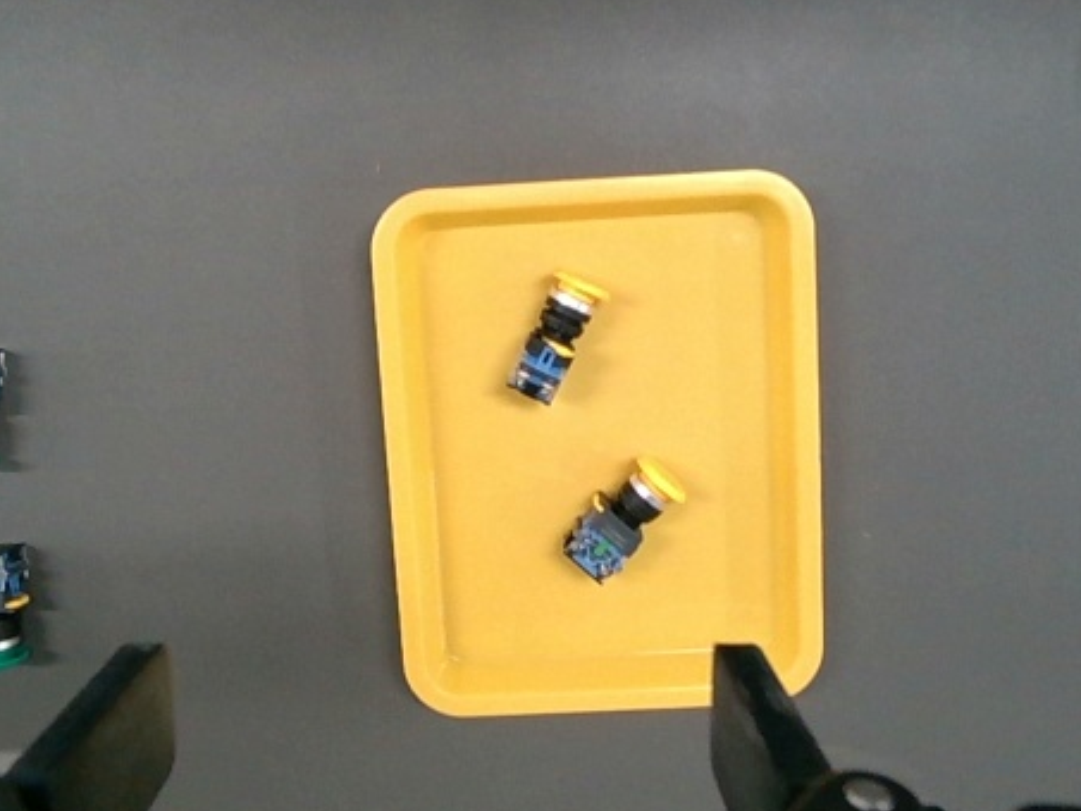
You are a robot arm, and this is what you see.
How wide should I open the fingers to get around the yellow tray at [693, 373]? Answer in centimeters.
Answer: The yellow tray at [693, 373] is approximately 26.4 cm in width.
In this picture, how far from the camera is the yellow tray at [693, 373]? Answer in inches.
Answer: Measured from the camera, the yellow tray at [693, 373] is 23.0 in away.
